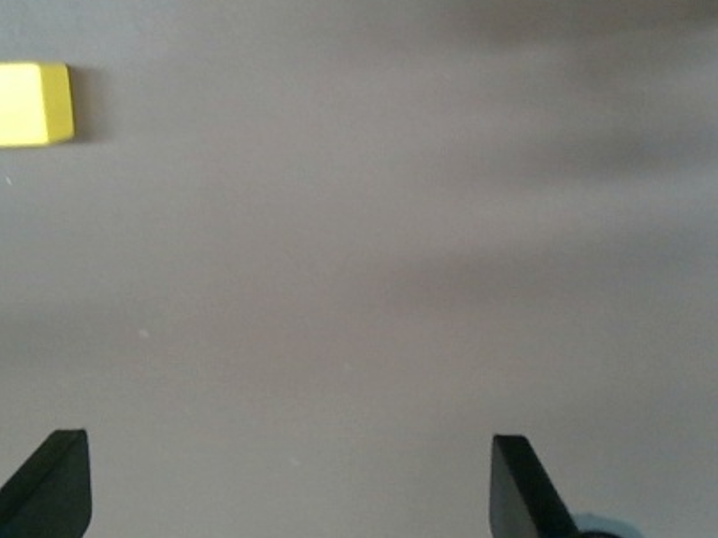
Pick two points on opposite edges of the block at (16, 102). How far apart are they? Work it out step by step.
Real size ≈ 5.1 cm
Edge pixels: (16, 62), (16, 147)
Size in pixels = 147 - 62 = 85 px
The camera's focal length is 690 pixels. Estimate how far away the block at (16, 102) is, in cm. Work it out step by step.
Depth = focal length * real size / size in pixels = 690 * 5.1 / 85 = 41.4 cm
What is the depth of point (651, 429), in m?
0.534
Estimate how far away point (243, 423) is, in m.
0.519
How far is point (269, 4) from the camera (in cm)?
46.1
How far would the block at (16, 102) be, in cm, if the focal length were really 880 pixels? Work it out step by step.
Depth = focal length * real size / size in pixels = 880 * 5.1 / 85 = 52.8 cm
